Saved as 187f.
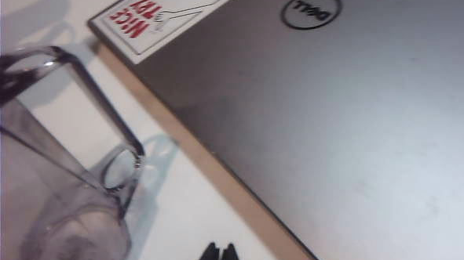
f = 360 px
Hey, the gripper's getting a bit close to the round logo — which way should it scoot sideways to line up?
right
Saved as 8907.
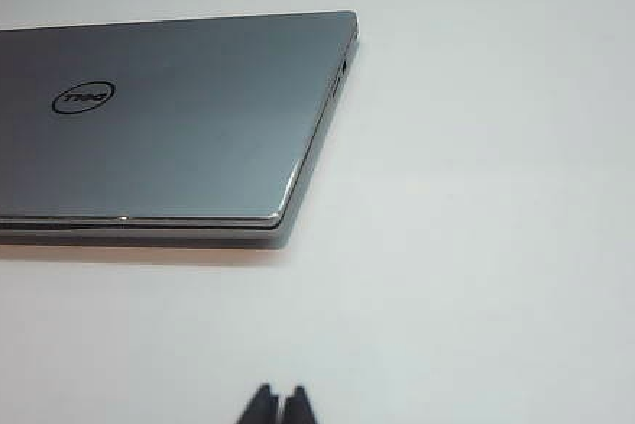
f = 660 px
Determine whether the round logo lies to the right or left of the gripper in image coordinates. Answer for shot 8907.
left
